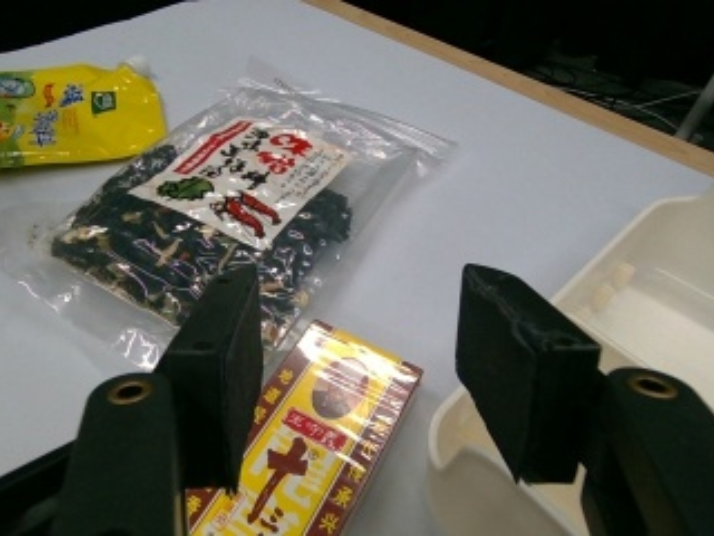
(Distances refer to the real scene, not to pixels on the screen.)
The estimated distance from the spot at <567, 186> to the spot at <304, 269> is 22 cm.
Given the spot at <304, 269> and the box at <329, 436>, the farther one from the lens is the spot at <304, 269>.
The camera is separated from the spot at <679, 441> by 6 cm.
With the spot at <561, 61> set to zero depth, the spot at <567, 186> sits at -165 cm.
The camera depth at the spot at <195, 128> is 36 cm.
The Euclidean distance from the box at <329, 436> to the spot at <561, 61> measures 219 cm.
